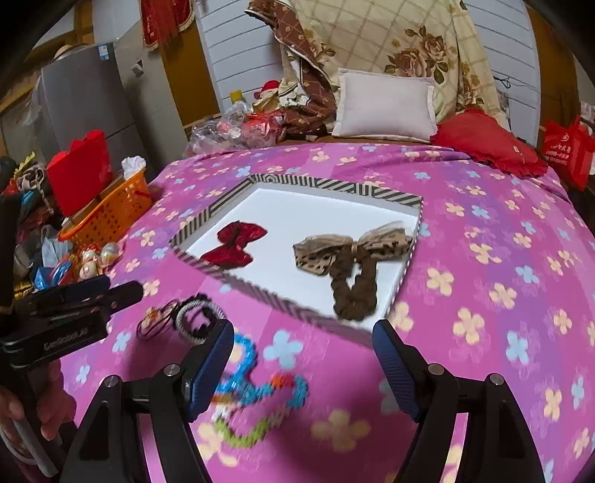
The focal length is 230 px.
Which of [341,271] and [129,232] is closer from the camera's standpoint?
[341,271]

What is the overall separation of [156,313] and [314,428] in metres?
0.245

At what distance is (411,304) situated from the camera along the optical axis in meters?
0.219

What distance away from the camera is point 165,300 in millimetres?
288

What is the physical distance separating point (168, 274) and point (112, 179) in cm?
44.7

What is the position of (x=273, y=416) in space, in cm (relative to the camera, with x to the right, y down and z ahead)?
(-2.2, 12.9, 16.2)

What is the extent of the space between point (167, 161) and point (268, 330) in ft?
5.791

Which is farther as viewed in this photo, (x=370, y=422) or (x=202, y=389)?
(x=370, y=422)

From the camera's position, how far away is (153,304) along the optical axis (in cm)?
28.5

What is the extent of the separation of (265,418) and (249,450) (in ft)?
0.114

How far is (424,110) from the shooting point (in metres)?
0.634

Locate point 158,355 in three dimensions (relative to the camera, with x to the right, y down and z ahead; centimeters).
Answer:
(-17.0, 11.0, 22.4)

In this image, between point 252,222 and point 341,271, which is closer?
point 341,271

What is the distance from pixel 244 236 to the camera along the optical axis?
12.92 inches

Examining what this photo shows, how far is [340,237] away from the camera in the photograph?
257 mm

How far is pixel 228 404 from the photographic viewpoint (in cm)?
16.9

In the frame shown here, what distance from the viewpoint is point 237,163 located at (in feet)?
2.125

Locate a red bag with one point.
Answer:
[567, 152]
